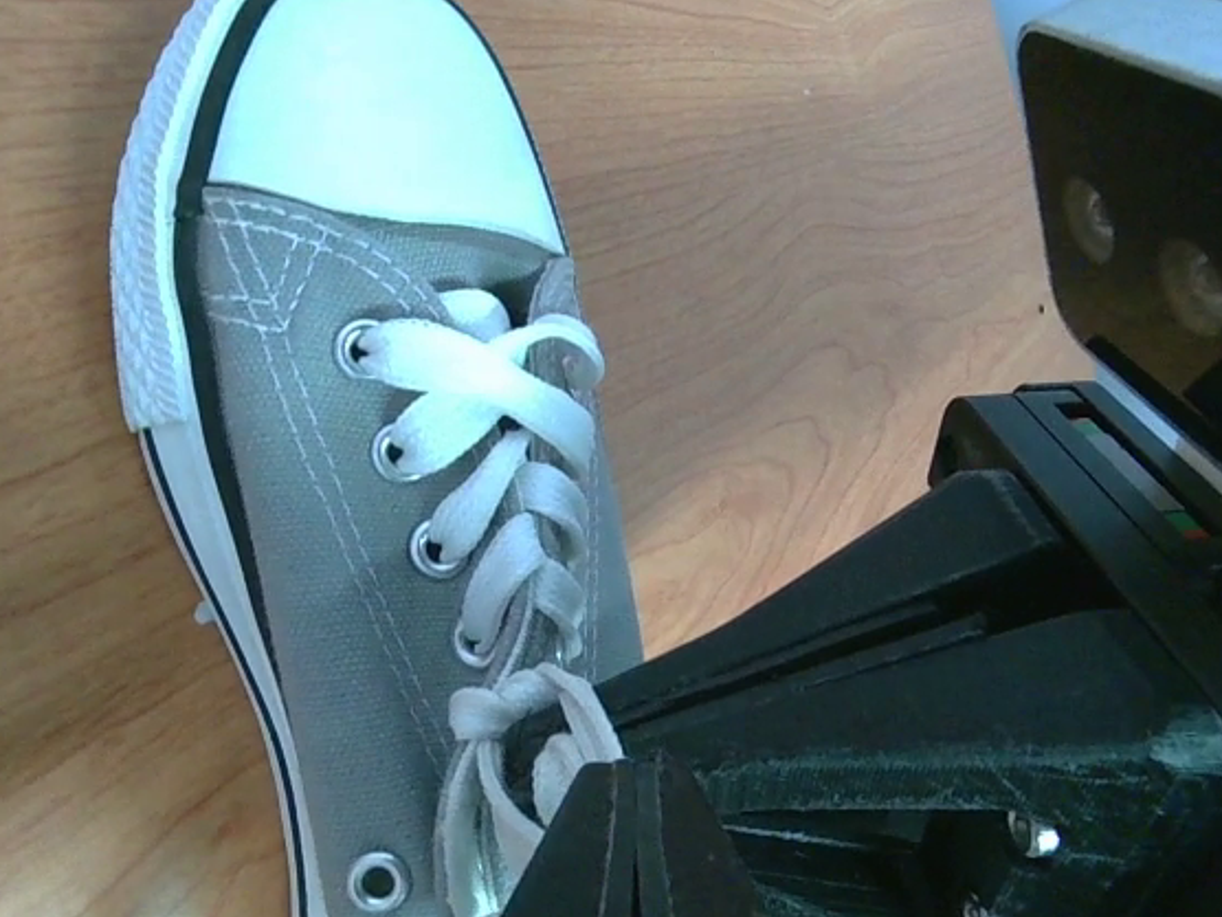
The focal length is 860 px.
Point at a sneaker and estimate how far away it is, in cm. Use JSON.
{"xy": [359, 359], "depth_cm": 12.8}
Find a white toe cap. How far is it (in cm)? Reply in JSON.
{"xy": [372, 108], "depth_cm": 13.7}
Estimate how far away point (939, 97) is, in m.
0.431
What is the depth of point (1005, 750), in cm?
9.0
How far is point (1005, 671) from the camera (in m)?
0.097
